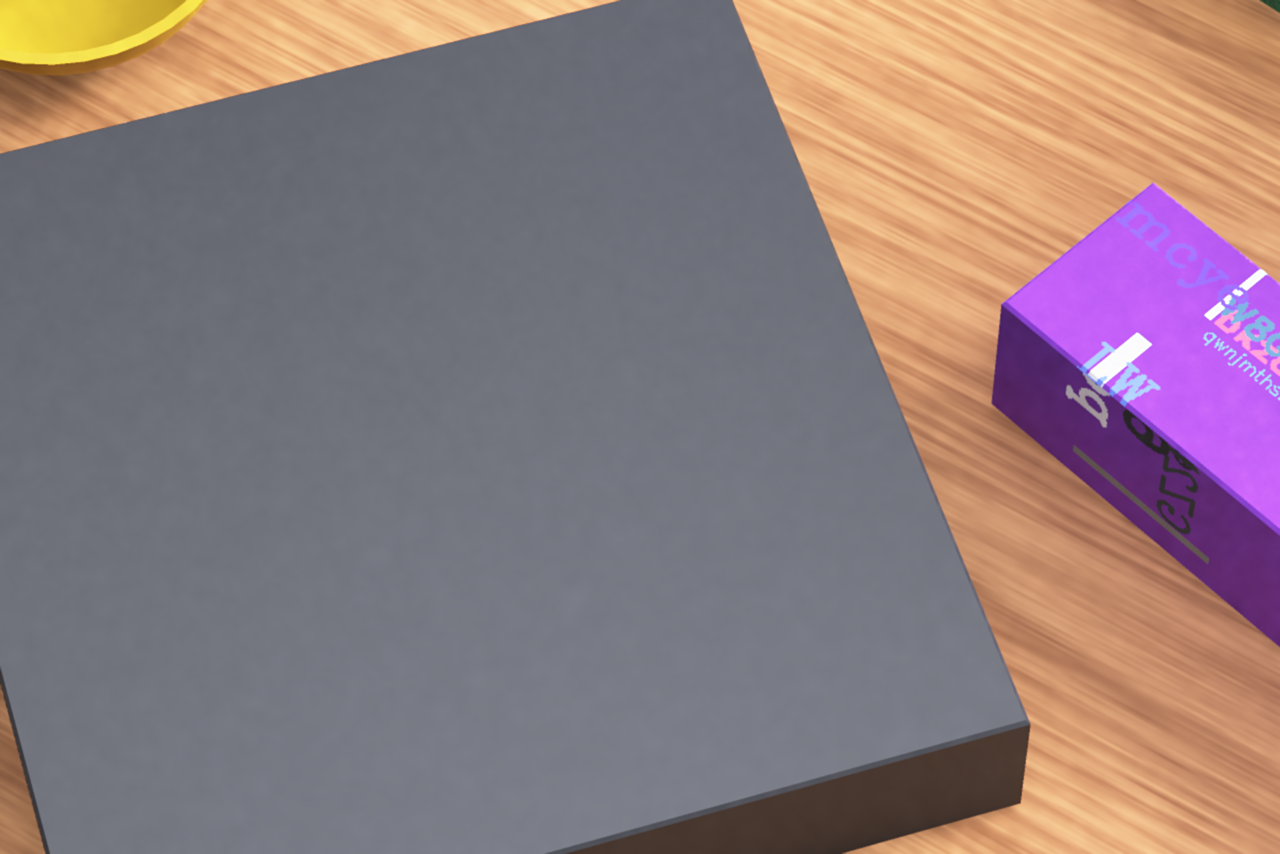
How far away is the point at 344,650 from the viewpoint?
881 millimetres

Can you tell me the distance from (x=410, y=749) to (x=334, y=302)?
0.108 metres

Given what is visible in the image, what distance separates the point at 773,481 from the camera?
0.902 meters

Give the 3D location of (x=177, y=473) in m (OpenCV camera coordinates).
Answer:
(-0.094, 0.009, 0.905)

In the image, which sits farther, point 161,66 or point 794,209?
point 161,66

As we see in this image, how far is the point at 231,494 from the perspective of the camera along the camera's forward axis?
90.2 centimetres

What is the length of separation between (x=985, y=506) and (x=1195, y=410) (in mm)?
56

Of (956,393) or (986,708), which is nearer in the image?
(986,708)

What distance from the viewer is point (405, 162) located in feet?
3.109

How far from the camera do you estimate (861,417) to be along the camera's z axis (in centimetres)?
91.0

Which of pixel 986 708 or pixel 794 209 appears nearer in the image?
pixel 986 708

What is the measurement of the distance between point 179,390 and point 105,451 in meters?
0.021

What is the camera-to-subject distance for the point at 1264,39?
1.007 metres

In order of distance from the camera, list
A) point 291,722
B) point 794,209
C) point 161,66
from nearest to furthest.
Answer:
1. point 291,722
2. point 794,209
3. point 161,66

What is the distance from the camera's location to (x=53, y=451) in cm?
90.8

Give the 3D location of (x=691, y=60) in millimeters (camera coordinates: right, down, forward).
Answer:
(11, -79, 962)

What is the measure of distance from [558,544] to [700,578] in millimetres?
30

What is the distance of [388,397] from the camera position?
0.914m

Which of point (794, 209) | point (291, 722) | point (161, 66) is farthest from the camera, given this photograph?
point (161, 66)

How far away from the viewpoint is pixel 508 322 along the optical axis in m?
0.924

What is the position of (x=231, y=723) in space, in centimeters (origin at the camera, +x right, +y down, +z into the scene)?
(-8.0, 5.8, 87.2)

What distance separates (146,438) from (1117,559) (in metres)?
0.203

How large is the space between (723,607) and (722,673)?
15 mm
